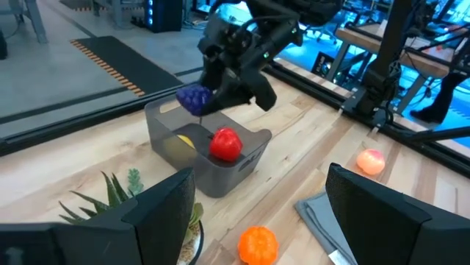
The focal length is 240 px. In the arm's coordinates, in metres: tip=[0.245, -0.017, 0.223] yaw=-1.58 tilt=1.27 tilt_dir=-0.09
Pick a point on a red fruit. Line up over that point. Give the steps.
Red fruit: pixel (225, 143)
Where the gripper would land: below the image
Offset right in the image: about 0.018 m
Offset up in the image: about 0.249 m
Image right, in the arm's axes = (cos(yaw), sin(yaw)) = (cos(-1.58), sin(-1.58)) = (-0.009, -1.000)
Image up, in the arm's axes = (-sin(yaw), cos(yaw)) = (1.000, -0.009)
Move = offset right * image right + offset up * image up = 0.018 * (-0.009, -1.000) + 0.249 * (1.000, -0.009) = (0.249, -0.020) m
New position = tip + move = (0.245, -0.017) + (0.249, -0.020) = (0.494, -0.037) m
Length of the move = sqrt(0.249^2 + (-0.020)^2) = 0.250 m
Already lined up (within 0.02 m)? 0.250 >= 0.02, so no
